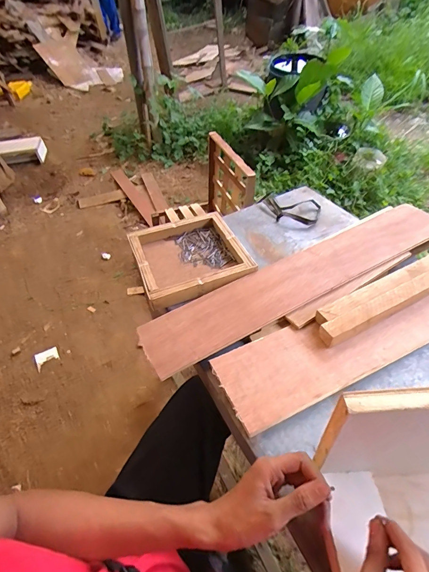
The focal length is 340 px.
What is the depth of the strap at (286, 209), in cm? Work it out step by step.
Edge pixels: (257, 202), (320, 211)
True size ~ 16.5 cm
Apparent size = sqrt((320 - 257)**2 + (211 - 202)**2) = 64 px
Distance = focal length * true size / apparent size = 340 * 16.5 / 64 = 87.7 cm
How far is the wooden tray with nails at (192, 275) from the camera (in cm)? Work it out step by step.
Edge pixels: (144, 292), (245, 249)
True size ~ 24.0 cm
Apparent size = sqrt((245 - 144)**2 + (292 - 249)**2) = 110 px
Distance = focal length * true size / apparent size = 340 * 24.0 / 110 = 74.2 cm
